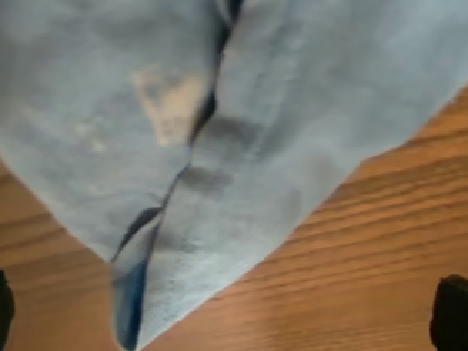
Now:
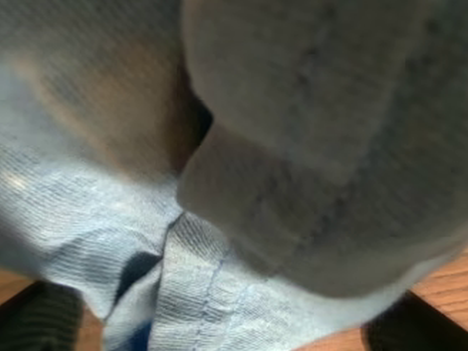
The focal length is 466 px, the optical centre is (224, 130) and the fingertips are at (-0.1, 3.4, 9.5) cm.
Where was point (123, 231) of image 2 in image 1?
[140, 193]
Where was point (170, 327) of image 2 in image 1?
[163, 255]
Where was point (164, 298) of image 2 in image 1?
[161, 236]
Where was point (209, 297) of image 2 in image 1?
[188, 235]
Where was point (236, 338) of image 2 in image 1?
[201, 271]
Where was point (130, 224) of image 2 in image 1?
[148, 186]
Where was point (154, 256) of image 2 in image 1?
[157, 208]
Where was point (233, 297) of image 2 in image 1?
[204, 233]
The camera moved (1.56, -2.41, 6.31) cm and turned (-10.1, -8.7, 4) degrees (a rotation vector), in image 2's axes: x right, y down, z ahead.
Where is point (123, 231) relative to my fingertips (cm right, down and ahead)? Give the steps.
Same point in image 1: (140, 193)
Lens distortion: small
Without the rotation = (140, 193) rotated by (10.1, 8.7, -4) degrees = (214, 113)
Parallax in y = 113 - 231 = -118 px
Pixels from centre = 113 - 130 = -17 px
Depth = (focal length * move down - pixels from centre * move ahead) / parallax = (466 * (-2.41) - (-17) * 6.31) / (-118) = (-1123.06 - (-107.27)) / (-118) = -1015.79 / (-118) = 8.6 cm
Right of the camera = (x - centre x) * depth / focal length = (123 - 224) * 8.6 / 466 = -1.9 cm
Down from the camera = (y - centre y) * depth / focal length = (231 - 130) * 8.6 / 466 = 1.9 cm
Offset = (right, down, depth) - fingertips = (-1.9, 1.9, 8.6) - (-0.1, 3.4, 9.5) = (-1.8, -1.5, -0.9) cm
Between the fingers? maybe
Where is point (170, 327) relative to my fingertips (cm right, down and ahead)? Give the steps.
Same point in image 1: (163, 255)
Lens distortion: small
Without the rotation = (163, 255) rotated by (10.1, 8.7, -4) degrees = (241, 171)
Parallax in y = 171 - 327 = -156 px
Pixels from centre = 171 - 130 = 41 px
Depth = (focal length * move down - pixels from centre * move ahead) / parallax = (466 * (-2.41) - 41 * 6.31) / (-156) = (-1123.06 - 258.71) / (-156) = -1381.77 / (-156) = 8.9 cm
Right of the camera = (x - centre x) * depth / focal length = (170 - 224) * 8.9 / 466 = -1.0 cm
Down from the camera = (y - centre y) * depth / focal length = (327 - 130) * 8.9 / 466 = 3.8 cm
Offset = (right, down, depth) - fingertips = (-1.0, 3.8, 8.9) - (-0.1, 3.4, 9.5) = (-0.9, 0.4, -0.6) cm
Between the fingers? yes
